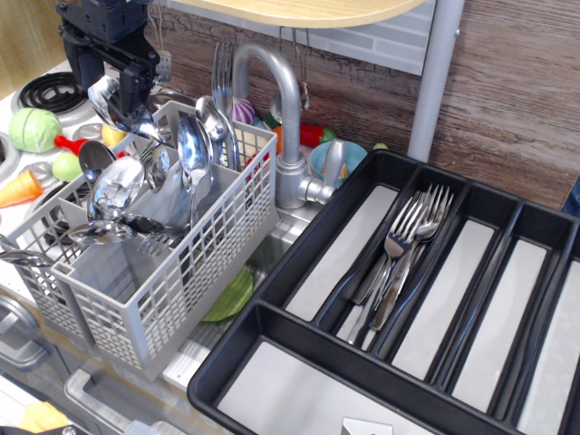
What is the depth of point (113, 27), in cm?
43.1
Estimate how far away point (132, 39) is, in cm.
45.0
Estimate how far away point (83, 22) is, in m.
0.45
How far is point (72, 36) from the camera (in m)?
0.46
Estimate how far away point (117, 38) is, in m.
0.44
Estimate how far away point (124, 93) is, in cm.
46.8
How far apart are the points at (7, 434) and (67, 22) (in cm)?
34.4
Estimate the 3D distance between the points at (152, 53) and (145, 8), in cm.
4.1
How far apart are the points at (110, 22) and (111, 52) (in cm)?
4.2
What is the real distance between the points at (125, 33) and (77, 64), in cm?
5.9
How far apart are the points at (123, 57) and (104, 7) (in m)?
0.05
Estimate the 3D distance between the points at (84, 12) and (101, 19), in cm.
1.7
